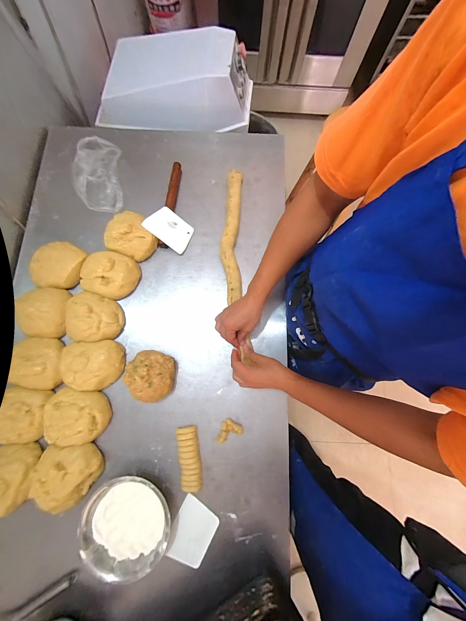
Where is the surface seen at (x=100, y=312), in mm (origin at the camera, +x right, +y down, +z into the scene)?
(-340, 6, 568)

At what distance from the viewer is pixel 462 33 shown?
162 mm

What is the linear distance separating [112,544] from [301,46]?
2.417 m

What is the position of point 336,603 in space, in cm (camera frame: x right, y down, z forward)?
(17.6, 49.7, 37.5)

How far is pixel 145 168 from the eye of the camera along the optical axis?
710 millimetres

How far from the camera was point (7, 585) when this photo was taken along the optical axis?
1.599ft

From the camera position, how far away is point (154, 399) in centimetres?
53.9

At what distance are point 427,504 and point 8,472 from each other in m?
2.120

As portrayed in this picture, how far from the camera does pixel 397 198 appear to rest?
23.6 centimetres

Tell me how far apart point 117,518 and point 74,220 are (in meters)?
0.792

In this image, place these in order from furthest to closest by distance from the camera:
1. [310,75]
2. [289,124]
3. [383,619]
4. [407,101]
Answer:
[289,124] → [310,75] → [383,619] → [407,101]

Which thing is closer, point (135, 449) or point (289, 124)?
point (135, 449)

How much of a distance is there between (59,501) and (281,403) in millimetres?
550

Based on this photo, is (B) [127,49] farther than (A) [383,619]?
Yes

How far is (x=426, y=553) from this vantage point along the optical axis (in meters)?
0.424

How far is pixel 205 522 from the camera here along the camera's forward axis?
0.509 meters

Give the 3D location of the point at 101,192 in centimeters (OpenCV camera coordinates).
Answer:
(-40.0, -35.9, 67.5)

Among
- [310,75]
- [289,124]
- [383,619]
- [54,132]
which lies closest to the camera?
[383,619]

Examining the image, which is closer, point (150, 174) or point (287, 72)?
point (150, 174)

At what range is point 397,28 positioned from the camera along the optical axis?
3.966 ft

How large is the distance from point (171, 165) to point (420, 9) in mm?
1862

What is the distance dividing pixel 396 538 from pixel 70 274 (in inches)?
37.82

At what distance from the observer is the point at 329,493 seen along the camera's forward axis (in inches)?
22.12
